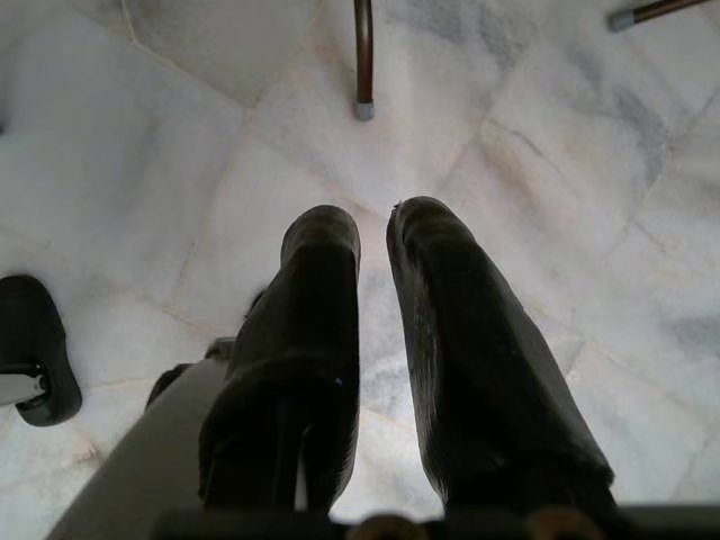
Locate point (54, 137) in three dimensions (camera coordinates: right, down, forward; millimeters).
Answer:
(-389, -163, 587)

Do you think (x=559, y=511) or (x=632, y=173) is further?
(x=632, y=173)

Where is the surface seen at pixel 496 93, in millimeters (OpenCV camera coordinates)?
(200, -248, 661)

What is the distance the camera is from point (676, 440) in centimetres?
74.8

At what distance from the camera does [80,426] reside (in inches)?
24.06

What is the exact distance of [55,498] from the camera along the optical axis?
0.61 metres

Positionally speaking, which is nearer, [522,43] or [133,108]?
[133,108]

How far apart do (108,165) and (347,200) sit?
1.030ft

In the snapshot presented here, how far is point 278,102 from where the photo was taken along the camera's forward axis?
2.027ft

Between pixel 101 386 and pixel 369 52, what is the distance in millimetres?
554

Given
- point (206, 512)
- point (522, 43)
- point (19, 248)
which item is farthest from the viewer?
point (522, 43)

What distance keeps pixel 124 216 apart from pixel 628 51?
766 mm

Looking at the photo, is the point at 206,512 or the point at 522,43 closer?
the point at 206,512

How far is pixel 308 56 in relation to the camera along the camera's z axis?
622mm

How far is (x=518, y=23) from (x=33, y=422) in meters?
0.86

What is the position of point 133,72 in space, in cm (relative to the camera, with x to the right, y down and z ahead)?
(-29.4, -25.1, 59.7)

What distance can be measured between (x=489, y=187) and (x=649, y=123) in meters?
0.28

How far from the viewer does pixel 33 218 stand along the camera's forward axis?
0.59 m

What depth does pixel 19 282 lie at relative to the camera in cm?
57.7

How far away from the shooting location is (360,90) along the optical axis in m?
0.59

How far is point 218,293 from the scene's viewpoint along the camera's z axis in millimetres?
620

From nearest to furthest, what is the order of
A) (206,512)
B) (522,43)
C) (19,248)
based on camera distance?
(206,512) → (19,248) → (522,43)

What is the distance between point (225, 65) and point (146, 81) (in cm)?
10.4
